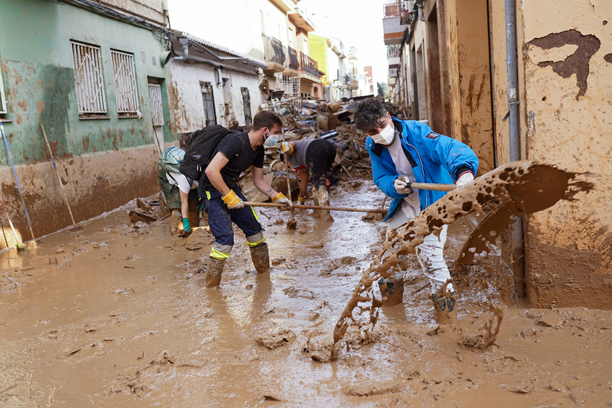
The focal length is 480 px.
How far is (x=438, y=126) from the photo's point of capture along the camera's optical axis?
952cm

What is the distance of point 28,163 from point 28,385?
5.09 m

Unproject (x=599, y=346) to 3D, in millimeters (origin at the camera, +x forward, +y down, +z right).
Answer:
(2797, 829, 1704)

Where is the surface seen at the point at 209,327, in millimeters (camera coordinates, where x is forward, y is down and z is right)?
(3641, 935, -730)

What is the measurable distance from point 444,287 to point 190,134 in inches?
363

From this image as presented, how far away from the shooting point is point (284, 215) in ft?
26.1

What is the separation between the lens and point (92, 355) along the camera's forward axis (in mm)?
3260

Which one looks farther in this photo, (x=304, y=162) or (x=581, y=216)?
(x=304, y=162)

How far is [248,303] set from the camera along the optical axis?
417cm

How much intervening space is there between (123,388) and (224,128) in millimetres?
2622

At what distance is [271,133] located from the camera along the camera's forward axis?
14.9ft

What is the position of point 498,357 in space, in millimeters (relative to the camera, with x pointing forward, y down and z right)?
(2783, 883, 1111)

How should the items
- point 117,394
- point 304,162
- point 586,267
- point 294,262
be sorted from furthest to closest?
point 304,162 > point 294,262 > point 586,267 > point 117,394

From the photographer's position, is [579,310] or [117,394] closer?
[117,394]

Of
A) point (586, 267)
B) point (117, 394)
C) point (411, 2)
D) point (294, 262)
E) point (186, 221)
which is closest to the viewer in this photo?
point (117, 394)

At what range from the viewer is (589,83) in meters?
3.00

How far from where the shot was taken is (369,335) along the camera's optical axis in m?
3.17

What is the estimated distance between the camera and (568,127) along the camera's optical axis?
307 centimetres

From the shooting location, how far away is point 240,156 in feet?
14.8

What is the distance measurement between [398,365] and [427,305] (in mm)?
1075

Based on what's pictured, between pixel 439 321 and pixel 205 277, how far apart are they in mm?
2503

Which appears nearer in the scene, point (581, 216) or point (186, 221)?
point (581, 216)

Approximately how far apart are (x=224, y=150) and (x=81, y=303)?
1.90 metres
